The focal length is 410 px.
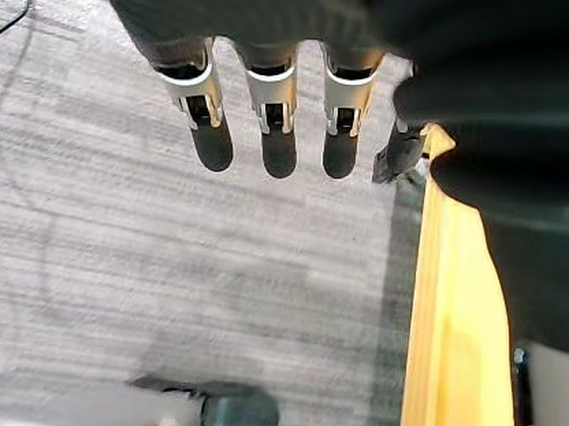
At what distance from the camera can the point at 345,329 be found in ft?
1.899

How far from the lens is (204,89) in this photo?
0.477 ft

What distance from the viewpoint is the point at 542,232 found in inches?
2.01

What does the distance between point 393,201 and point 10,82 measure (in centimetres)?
55.5

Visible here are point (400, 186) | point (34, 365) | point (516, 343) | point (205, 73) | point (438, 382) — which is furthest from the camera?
point (400, 186)

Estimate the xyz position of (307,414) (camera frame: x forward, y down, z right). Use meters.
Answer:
(0.539, 0.269, 0.030)

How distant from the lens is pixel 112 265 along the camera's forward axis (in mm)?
545

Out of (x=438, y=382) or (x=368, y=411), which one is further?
(x=368, y=411)

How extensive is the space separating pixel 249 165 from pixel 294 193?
0.076 metres

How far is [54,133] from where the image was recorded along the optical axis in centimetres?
58.4

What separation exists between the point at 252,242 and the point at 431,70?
1.743 ft

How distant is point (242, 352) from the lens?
0.542m

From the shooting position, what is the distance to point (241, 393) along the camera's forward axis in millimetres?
518

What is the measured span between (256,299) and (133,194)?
0.706 feet

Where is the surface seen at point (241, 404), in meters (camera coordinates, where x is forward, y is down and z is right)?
(0.510, 0.239, -0.053)

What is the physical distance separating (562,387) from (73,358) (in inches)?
22.41

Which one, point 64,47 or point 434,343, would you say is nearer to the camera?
point 434,343

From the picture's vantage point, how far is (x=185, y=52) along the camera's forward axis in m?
0.120

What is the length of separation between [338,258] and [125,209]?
11.76 inches

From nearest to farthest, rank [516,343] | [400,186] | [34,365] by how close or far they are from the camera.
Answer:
[516,343] < [34,365] < [400,186]

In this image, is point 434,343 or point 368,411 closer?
point 434,343

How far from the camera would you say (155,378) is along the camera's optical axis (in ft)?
1.719

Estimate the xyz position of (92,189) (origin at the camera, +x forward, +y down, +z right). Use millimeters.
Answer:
(569, -30, -249)
